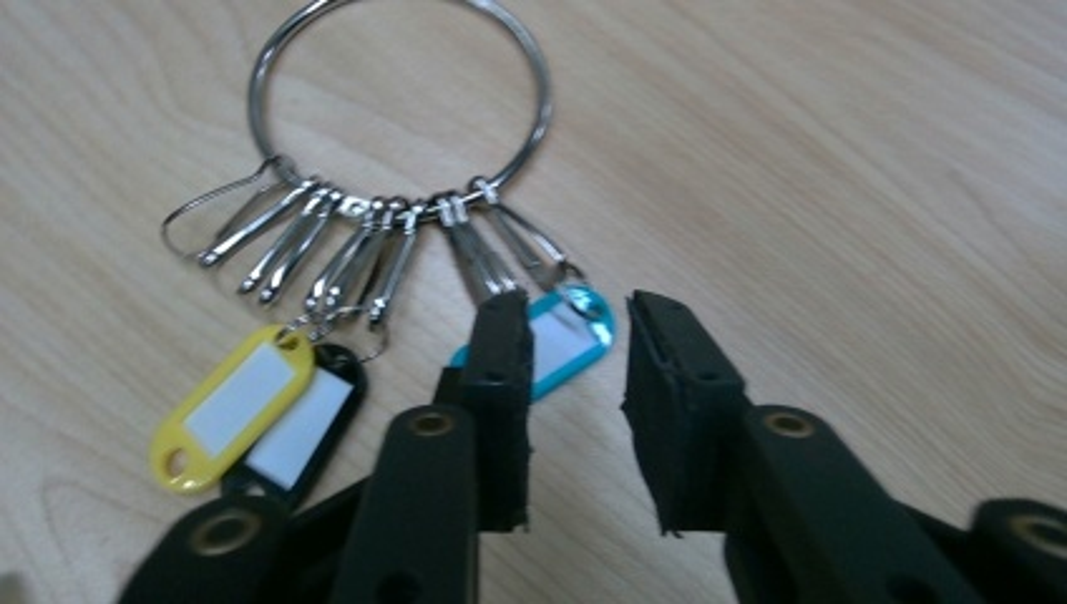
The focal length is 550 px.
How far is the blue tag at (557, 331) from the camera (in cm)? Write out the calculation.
True size ≈ 2.2 cm
Opposite edges: (539, 302), (582, 370)
Apparent size = √((582 - 539)² + (370 - 302)²) = 80 px
Depth = focal length · true size / apparent size = 550 · 2.2 / 80 = 15.1 cm
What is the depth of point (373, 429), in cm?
14.4
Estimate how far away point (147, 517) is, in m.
0.14
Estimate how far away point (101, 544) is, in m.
0.13
